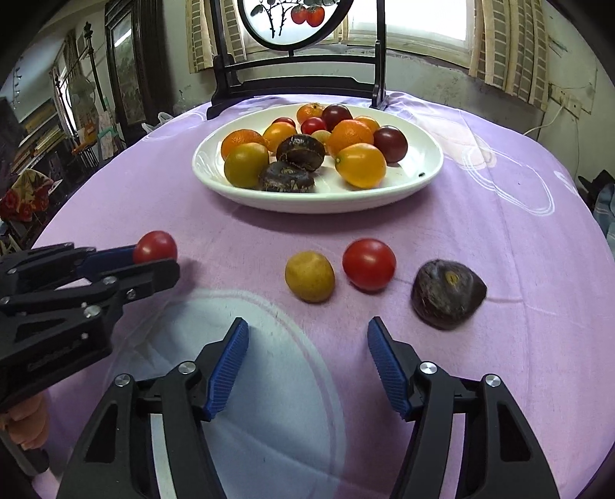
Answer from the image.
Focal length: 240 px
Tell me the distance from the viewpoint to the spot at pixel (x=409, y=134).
~235 millimeters

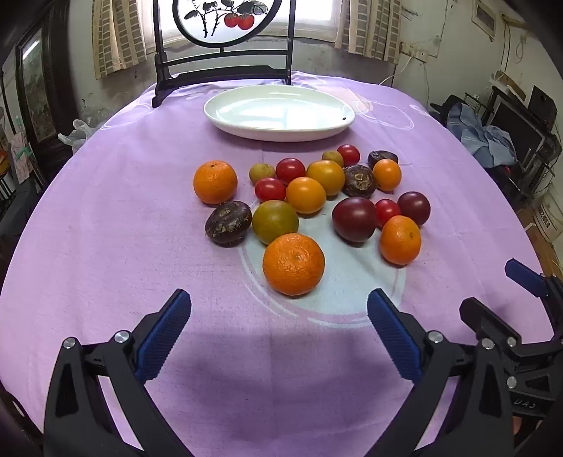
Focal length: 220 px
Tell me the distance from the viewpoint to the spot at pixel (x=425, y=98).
~931 millimeters

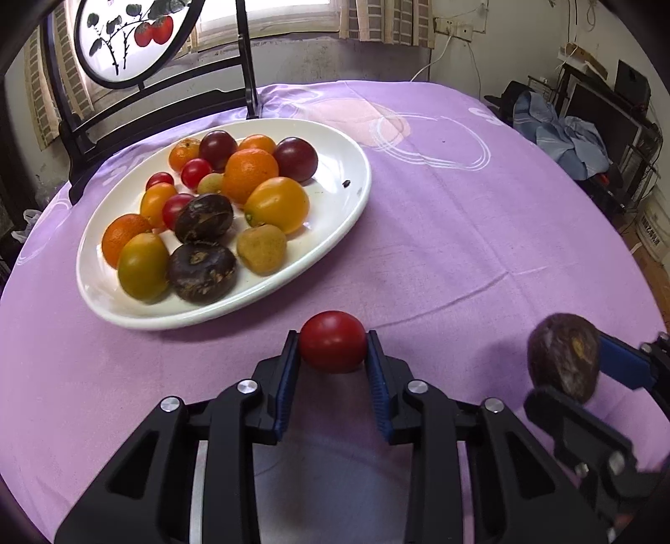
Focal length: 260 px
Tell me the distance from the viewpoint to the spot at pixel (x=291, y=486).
~89 millimeters

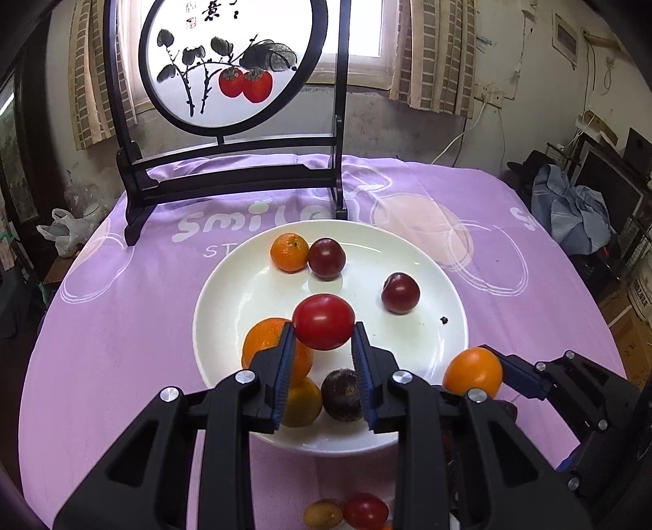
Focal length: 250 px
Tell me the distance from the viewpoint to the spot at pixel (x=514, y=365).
~108 millimeters

